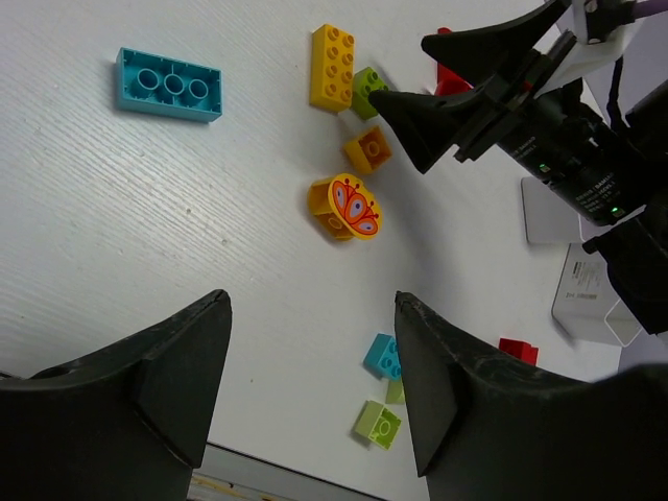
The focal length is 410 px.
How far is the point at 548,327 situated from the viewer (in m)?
0.60

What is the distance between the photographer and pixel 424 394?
0.10m

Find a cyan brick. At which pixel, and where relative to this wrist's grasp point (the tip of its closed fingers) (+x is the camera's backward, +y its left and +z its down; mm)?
(168,85), offset (-122, 100, -130)

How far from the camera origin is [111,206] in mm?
262

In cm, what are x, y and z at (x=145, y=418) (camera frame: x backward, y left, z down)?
(-8.2, 3.7, 3.3)

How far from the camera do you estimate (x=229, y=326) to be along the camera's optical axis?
150mm

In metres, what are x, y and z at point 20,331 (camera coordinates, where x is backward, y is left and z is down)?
(-0.234, 0.176, 0.044)

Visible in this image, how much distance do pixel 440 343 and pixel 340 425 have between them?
30.7 centimetres

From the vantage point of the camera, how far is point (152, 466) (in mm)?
86

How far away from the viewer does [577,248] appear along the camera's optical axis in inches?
24.67

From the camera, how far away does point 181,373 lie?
101 mm

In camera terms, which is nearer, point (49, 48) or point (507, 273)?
point (49, 48)

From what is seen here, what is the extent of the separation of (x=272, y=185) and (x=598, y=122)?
242 mm

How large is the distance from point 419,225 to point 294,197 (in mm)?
155

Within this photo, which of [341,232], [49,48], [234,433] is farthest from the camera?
[341,232]

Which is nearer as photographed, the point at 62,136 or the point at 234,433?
the point at 62,136

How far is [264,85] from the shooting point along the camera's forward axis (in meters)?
0.33

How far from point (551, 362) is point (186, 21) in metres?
0.63
